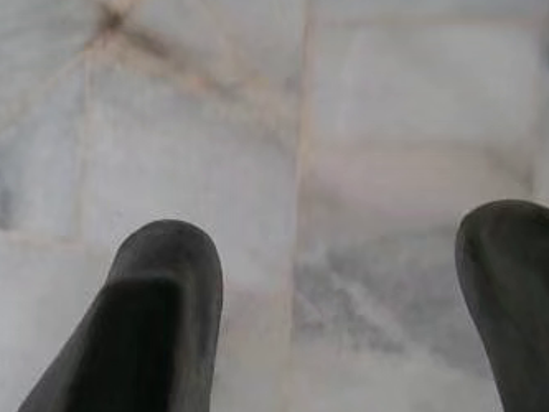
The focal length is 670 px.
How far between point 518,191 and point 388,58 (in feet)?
0.679

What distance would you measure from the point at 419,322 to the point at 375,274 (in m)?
0.066

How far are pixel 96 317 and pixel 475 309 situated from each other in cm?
6.4

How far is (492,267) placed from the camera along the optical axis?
8.9 centimetres

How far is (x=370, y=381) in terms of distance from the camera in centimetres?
65.8

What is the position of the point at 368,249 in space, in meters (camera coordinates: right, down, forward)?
(0.097, 0.046, 0.697)

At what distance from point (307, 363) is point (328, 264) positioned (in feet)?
0.341

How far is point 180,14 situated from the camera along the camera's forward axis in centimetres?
76.6

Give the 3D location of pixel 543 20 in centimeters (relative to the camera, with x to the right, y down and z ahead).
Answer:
(32.5, -22.4, 82.6)

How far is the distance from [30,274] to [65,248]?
44 millimetres

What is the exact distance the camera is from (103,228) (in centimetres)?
69.5

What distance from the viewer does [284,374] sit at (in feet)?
2.158

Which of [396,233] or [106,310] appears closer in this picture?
[106,310]

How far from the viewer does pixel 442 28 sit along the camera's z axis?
790 millimetres

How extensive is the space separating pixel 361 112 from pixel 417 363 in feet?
0.905

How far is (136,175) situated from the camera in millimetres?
711

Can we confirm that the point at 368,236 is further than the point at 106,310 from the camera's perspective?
Yes

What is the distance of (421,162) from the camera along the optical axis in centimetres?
72.8

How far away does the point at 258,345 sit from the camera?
0.665 metres

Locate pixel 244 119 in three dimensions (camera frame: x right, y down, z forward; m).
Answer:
(-0.033, -0.094, 0.733)

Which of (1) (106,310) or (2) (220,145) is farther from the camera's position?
(2) (220,145)
